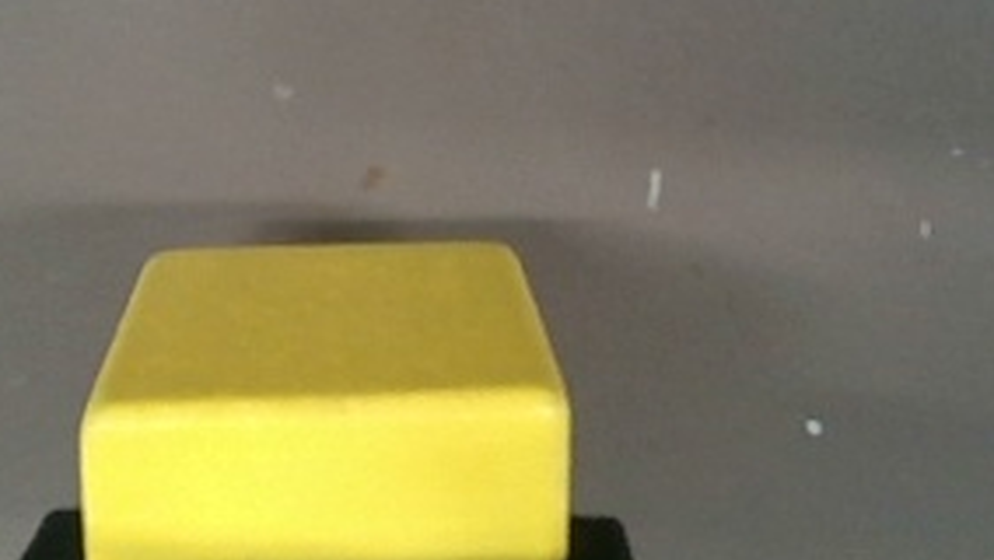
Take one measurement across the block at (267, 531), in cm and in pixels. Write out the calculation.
True size ≈ 5.0 cm
Opposite edges: (81, 541), (567, 515)
Size in the image = √((567 − 81)² + (541 − 515)²) = 487 px
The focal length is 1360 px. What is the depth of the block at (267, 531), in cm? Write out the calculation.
Distance from the camera = focal length × true size ÷ size in the image = 1360 × 5.0 ÷ 487 = 14.0 cm
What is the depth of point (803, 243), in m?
0.211
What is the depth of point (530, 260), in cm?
21.2
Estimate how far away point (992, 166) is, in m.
0.208
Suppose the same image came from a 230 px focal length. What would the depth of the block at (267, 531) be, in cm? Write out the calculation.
Distance from the camera = focal length × true size ÷ size in the image = 230 × 5.0 ÷ 487 = 2.4 cm
